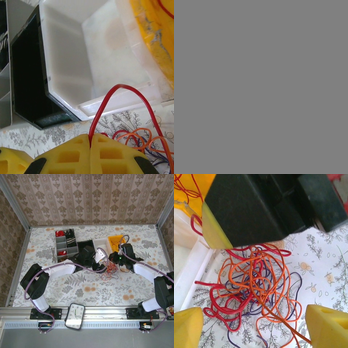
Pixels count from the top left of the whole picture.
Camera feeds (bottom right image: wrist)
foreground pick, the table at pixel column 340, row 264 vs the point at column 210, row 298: the point at column 210, row 298
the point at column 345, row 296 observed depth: 24.0 cm
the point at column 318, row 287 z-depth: 23.8 cm
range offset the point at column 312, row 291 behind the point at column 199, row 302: 4.0 cm
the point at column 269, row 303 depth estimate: 21.1 cm
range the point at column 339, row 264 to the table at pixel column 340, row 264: 0.3 cm
